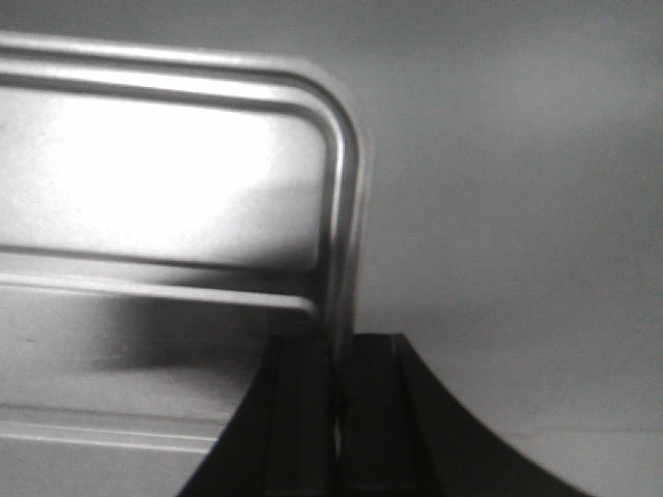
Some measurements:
Point [340, 162] appears at a camera distance of 0.126 metres.
The 3D distance between point [23, 71] and point [232, 218] comes to 0.058 metres.
In this image, the depth of point [274, 140] is roughly 0.124 metres.
Between point [257, 206] and point [131, 428], the distance is 0.073 metres.
Point [23, 71] sits 0.117 metres from the camera.
